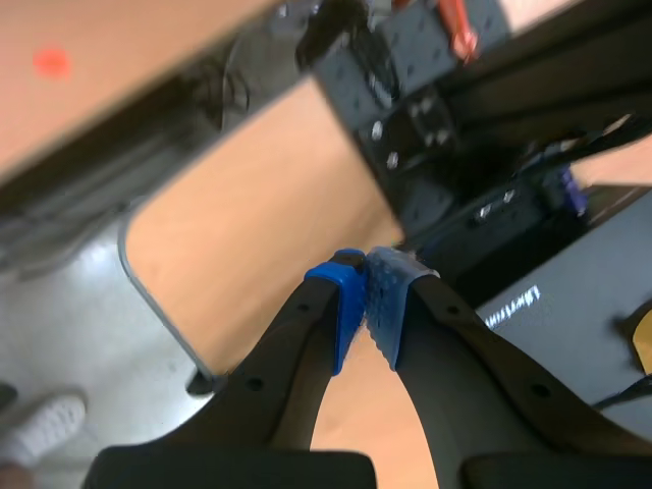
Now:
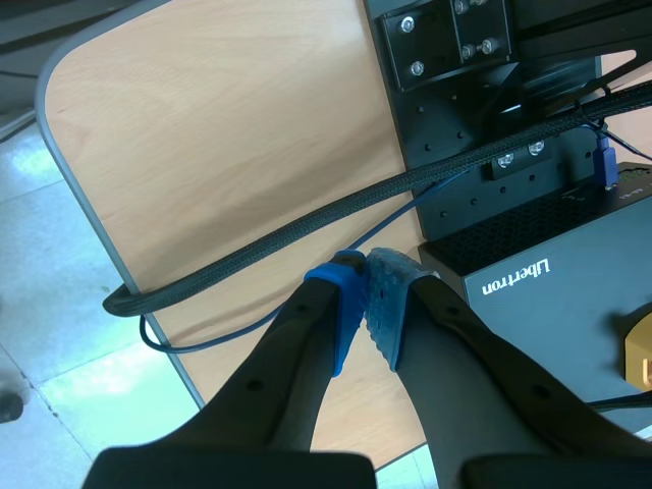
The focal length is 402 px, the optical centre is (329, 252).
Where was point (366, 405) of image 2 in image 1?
[417, 438]
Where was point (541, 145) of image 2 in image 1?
[512, 192]
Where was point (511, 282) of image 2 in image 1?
[509, 313]
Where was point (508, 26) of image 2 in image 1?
[452, 122]
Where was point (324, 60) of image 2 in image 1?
[320, 170]
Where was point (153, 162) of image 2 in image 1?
[207, 274]
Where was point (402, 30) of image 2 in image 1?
[373, 138]
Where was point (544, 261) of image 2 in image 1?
[534, 287]
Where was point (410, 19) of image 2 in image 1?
[377, 130]
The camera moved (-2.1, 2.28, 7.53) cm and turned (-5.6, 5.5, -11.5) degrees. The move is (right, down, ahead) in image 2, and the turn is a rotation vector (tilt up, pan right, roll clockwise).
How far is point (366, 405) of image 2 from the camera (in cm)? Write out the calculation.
Same point in image 1: (417, 438)
Lens distortion: small
Corrected for the turn = (417, 438) rotated by (5.6, -5.5, 11.5) degrees = (342, 400)
Shift in x = 342 - 366 = -24 px
Pixels from centre = 342 - 329 = 13 px
Depth = (focal length * move right - pixels from centre * move ahead) / shift = (402 * (-2.1) - 13 * 7.53) / (-24) = (-844.2 - 97.89) / (-24) = -942.09 / (-24) = 39.3 cm
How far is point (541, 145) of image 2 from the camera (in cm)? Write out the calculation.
Same point in image 1: (512, 192)
Lens distortion: small
Corrected for the turn = (512, 192) rotated by (5.6, -5.5, 11.5) degrees = (482, 188)
Shift in x = 482 - 541 = -59 px
Pixels from centre = 482 - 329 = 153 px
Depth = (focal length * move right - pixels from centre * move ahead) / shift = (402 * (-2.1) - 153 * 7.53) / (-59) = (-844.2 - 1152.09) / (-59) = -1996.29 / (-59) = 33.8 cm
